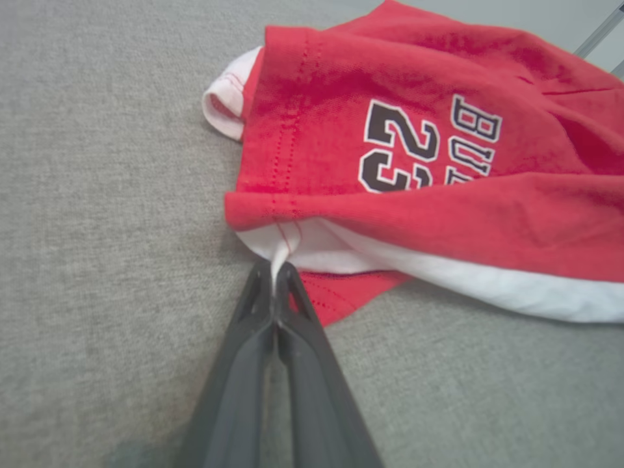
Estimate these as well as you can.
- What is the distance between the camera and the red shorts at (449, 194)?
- Around 11.7 centimeters
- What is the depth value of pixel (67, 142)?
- Around 10.1 centimeters
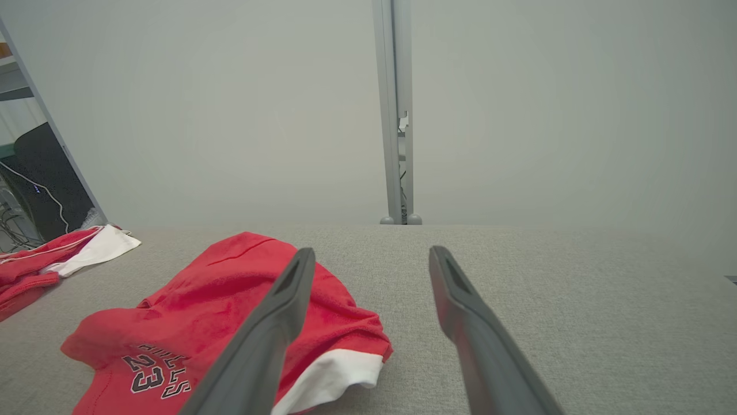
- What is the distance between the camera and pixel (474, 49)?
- Around 56.4 centimeters
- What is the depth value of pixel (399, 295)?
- Around 29.9 centimeters
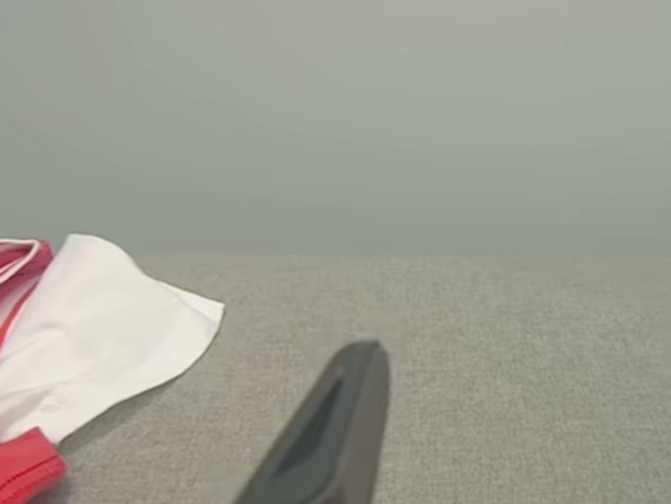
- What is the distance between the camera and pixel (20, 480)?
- Around 26.7 centimeters
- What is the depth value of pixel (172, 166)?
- Around 76.0 centimeters
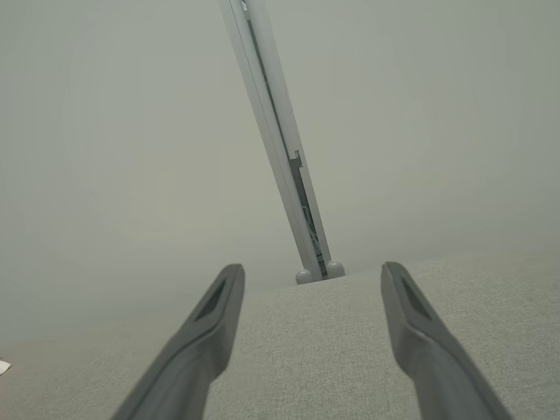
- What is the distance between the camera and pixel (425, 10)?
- Around 58.3 centimeters
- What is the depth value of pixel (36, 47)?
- Around 69.4 centimeters
